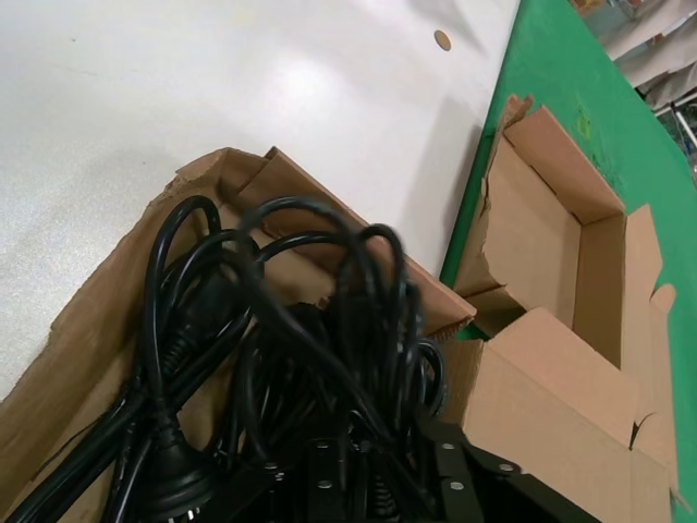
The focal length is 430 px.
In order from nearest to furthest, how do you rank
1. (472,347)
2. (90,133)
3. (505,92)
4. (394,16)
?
(90,133) → (472,347) → (394,16) → (505,92)

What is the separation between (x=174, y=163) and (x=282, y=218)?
0.245 ft

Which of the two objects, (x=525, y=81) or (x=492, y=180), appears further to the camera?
(x=525, y=81)

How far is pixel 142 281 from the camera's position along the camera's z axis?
208mm

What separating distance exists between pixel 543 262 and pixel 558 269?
2.7 cm

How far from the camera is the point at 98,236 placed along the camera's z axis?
0.743 ft

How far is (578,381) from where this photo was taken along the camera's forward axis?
325 mm

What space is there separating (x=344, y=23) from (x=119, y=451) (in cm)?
38.3

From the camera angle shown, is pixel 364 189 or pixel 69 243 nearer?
pixel 69 243

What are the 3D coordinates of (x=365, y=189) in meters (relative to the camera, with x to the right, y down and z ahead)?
(0.012, -0.061, 0.349)

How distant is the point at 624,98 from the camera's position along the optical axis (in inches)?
31.05

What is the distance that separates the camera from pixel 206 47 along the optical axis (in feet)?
0.983

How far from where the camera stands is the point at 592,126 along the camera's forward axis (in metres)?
0.663

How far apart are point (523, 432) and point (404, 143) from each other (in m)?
0.258

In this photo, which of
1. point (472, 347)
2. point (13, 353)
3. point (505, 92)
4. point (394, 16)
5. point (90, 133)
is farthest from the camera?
point (505, 92)

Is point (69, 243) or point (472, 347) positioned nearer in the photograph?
point (69, 243)

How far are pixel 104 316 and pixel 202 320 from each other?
0.147ft

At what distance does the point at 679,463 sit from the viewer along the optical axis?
51.5cm

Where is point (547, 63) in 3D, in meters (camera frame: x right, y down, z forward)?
(0.292, -0.298, 0.629)

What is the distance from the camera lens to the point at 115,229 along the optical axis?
23.2 centimetres

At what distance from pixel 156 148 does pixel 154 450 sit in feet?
0.564

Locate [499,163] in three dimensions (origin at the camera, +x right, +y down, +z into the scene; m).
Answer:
(0.160, -0.108, 0.460)

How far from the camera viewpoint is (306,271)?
0.292 metres
